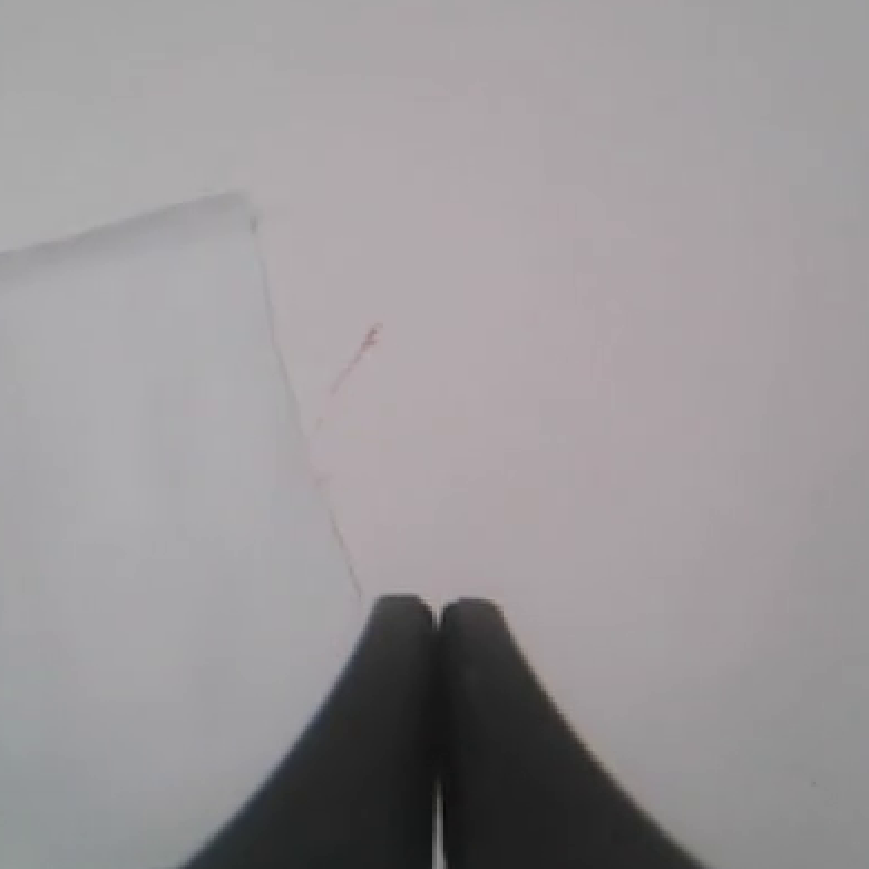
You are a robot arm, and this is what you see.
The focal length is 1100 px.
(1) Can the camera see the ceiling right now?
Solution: No.
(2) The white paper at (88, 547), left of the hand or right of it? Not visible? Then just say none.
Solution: Left.
